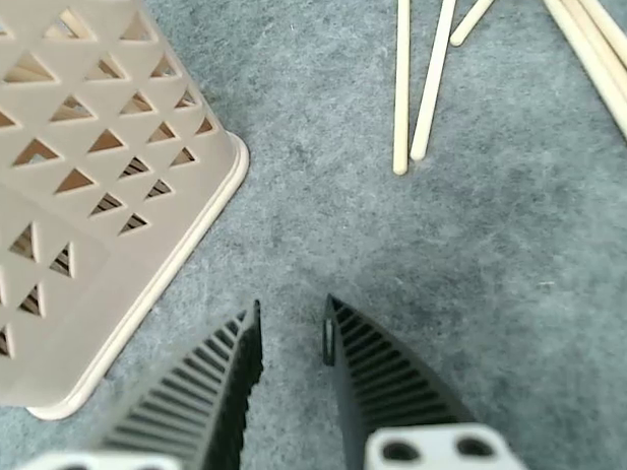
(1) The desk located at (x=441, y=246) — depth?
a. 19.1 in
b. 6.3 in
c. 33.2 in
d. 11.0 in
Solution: b
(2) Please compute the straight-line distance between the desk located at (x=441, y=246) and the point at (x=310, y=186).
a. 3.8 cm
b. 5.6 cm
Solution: b
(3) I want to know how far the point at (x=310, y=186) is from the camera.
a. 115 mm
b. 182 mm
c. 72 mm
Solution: b
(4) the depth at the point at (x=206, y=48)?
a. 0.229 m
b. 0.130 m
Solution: a
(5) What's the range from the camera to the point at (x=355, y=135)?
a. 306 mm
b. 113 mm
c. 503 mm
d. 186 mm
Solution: d
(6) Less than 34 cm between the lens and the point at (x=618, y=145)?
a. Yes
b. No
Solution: a
